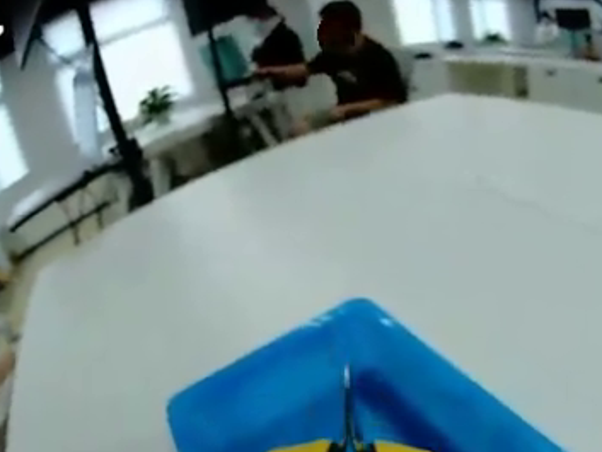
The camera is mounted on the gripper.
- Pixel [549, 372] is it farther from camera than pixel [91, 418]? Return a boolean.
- False
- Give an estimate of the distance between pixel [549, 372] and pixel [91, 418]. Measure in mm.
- Roughly 337 mm
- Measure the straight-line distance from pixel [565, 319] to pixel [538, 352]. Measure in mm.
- Roughly 40 mm
